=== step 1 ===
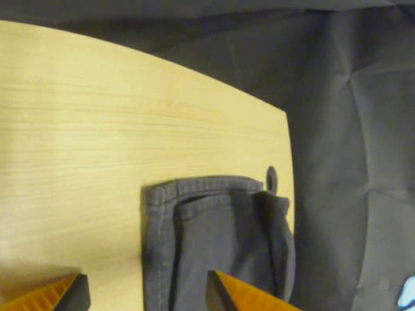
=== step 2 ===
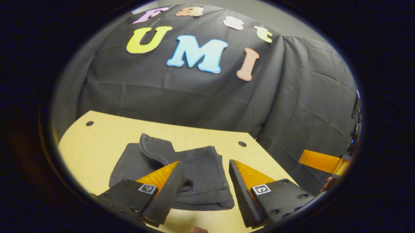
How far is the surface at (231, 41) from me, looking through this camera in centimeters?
roughly 59.0 cm
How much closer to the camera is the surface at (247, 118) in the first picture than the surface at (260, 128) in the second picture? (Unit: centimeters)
55.6 cm
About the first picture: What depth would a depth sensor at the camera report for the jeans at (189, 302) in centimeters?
roughly 22.0 cm
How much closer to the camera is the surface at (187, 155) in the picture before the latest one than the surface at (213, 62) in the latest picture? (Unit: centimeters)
38.4 cm
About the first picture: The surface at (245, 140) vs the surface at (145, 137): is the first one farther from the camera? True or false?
true
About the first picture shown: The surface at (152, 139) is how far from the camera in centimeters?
roughly 21.8 cm
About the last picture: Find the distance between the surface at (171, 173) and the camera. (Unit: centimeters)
roughly 9.8 cm
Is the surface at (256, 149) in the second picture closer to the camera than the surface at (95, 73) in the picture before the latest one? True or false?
false
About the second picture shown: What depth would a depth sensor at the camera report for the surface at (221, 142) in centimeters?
roughly 64.0 cm
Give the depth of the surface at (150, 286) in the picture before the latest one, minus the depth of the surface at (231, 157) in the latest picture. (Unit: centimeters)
-31.6 cm
